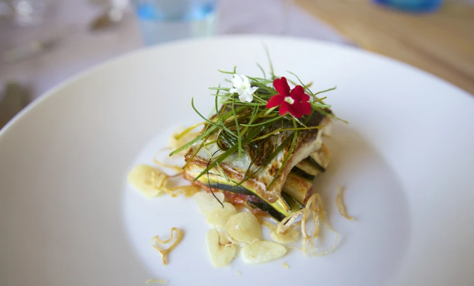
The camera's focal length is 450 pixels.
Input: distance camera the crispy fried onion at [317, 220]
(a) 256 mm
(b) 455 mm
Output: (a) 256 mm
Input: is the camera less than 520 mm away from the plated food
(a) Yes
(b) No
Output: (a) Yes
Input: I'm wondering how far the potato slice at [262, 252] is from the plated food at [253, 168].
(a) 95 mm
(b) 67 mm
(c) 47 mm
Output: (c) 47 mm
